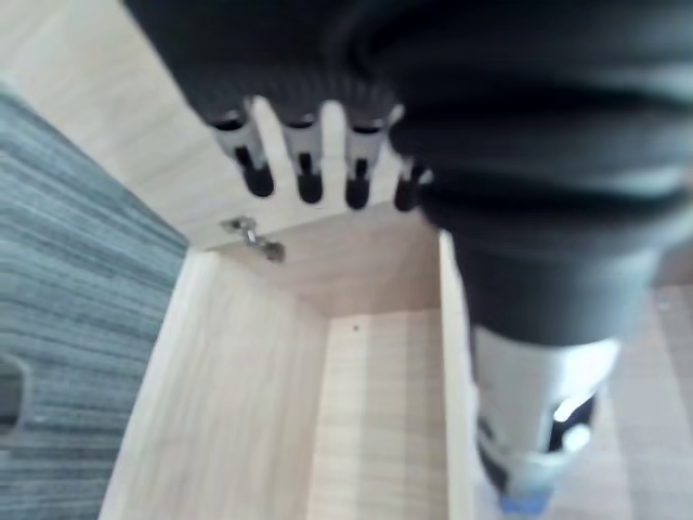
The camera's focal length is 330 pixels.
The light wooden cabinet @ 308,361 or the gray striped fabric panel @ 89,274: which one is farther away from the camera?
The light wooden cabinet is further.

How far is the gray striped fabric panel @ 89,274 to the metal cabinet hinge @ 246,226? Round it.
Looks like 22 centimetres.

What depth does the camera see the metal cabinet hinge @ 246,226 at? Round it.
46 centimetres.

